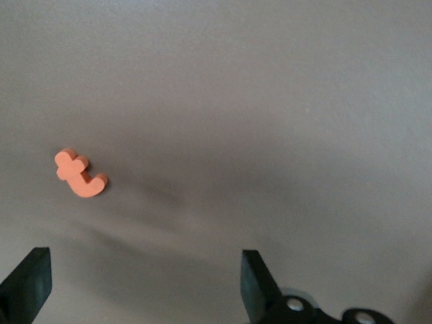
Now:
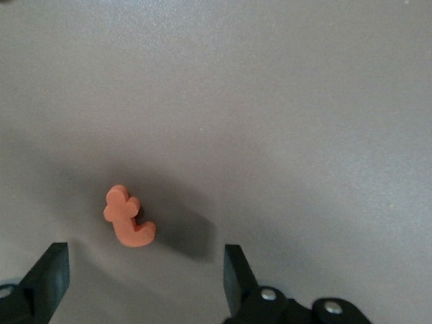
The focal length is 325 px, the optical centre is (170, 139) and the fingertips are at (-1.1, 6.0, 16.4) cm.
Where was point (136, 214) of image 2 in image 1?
[84, 169]
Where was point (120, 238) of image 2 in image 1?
[76, 191]
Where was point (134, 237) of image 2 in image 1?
[87, 188]
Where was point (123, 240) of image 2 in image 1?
[79, 193]
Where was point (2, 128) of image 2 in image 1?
out of view
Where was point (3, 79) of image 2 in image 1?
out of view
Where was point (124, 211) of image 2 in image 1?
[73, 168]
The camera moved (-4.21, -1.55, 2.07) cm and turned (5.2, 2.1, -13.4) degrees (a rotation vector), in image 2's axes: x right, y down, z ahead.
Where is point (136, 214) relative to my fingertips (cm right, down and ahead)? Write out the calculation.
Same point in image 1: (84, 169)
Lens distortion: small
Without the rotation = (84, 169) rotated by (-5.2, -2.1, 13.4) degrees = (62, 177)
Shift in x = 62 - 136 = -74 px
Pixels from centre = 62 - 170 = -108 px
Depth = (focal length * move right - pixels from centre * move ahead) / shift = (325 * (-4.21) - (-108) * 2.07) / (-74) = (-1368.25 - (-223.56)) / (-74) = -1144.69 / (-74) = 15.5 cm
Right of the camera = (x - centre x) * depth / focal length = (136 - 170) * 15.5 / 325 = -1.6 cm
Down from the camera = (y - centre y) * depth / focal length = (214 - 139) * 15.5 / 325 = 3.6 cm
Offset = (right, down, depth) - fingertips = (-1.6, 3.6, 15.5) - (-1.1, 6.0, 16.4) = (-0.5, -2.4, -0.9) cm
Would the fingertips close on that exact spot? no
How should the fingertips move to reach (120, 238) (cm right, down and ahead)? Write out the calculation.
Same point in image 1: (76, 191)
Lens distortion: small
Without the rotation = (76, 191) rotated by (-5.2, -2.1, 13.4) degrees = (48, 197)
Shift in x = 48 - 120 = -72 px
Pixels from centre = 48 - 170 = -122 px
Depth = (focal length * move right - pixels from centre * move ahead) / shift = (325 * (-4.21) - (-122) * 2.07) / (-72) = (-1368.25 - (-252.54)) / (-72) = -1115.71 / (-72) = 15.5 cm
Right of the camera = (x - centre x) * depth / focal length = (120 - 170) * 15.5 / 325 = -2.4 cm
Down from the camera = (y - centre y) * depth / focal length = (238 - 139) * 15.5 / 325 = 4.7 cm
Offset = (right, down, depth) - fingertips = (-2.4, 4.7, 15.5) - (-1.1, 6.0, 16.4) = (-1.3, -1.3, -0.9) cm
Would the fingertips close on that exact spot? maybe
